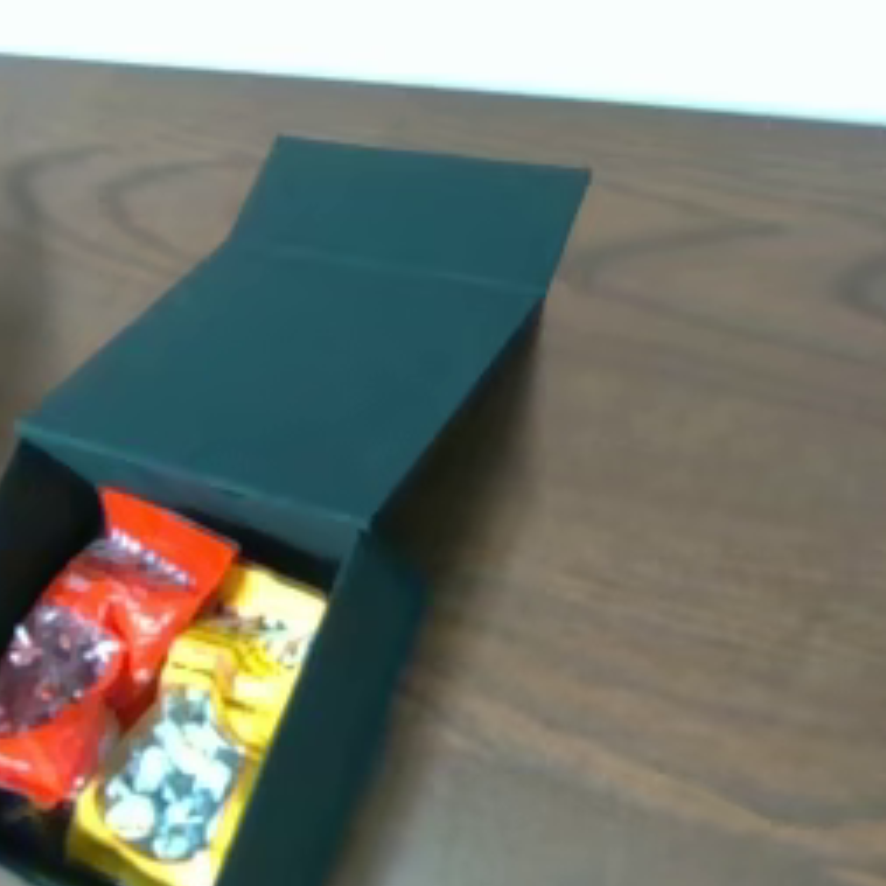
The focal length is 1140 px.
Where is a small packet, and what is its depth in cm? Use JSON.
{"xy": [64, 695], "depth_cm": 50.2}
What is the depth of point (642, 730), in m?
0.48
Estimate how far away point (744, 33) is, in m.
0.56
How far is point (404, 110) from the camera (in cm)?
66.6
